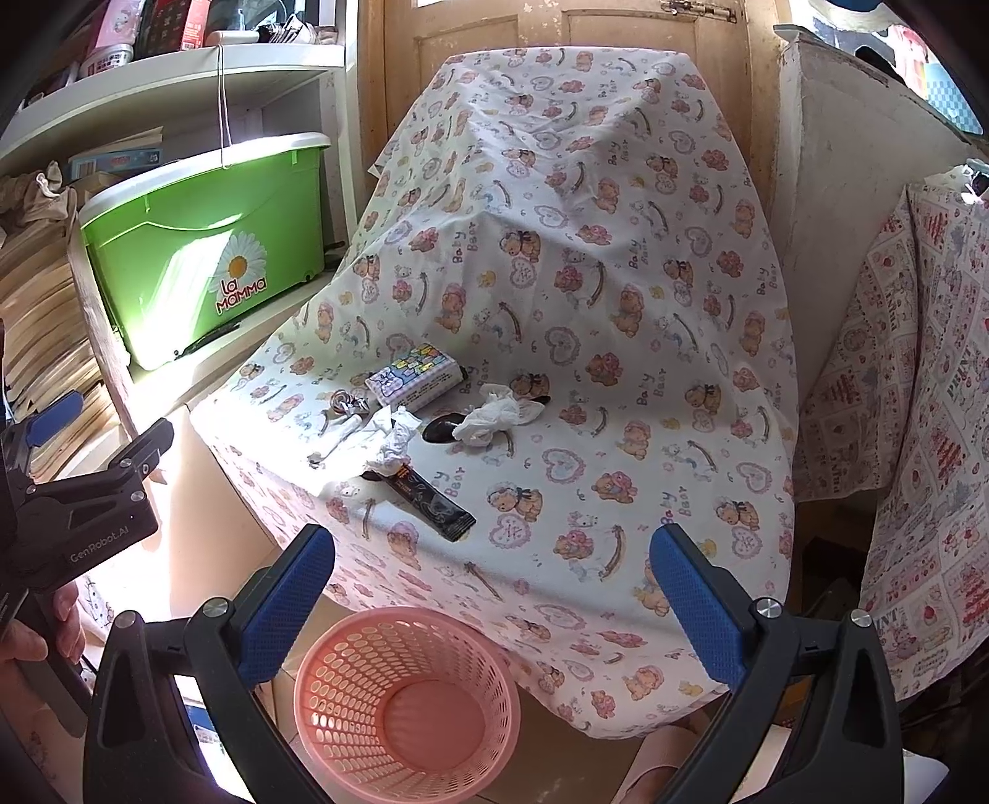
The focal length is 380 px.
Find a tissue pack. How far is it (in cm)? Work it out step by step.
Position in the image: (417, 378)
Edge pixels: (379, 401), (450, 357)
Size in pixels = sqrt((450 - 379)^2 + (401 - 357)^2) = 84 px
Physical size: about 7.3 cm
Depth = focal length * physical size / size in pixels = 380 * 7.3 / 84 = 33.0 cm
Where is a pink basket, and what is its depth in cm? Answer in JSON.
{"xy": [407, 704], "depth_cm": 45.8}
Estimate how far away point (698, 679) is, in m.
0.184
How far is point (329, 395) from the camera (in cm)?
36.5
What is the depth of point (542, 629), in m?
0.238
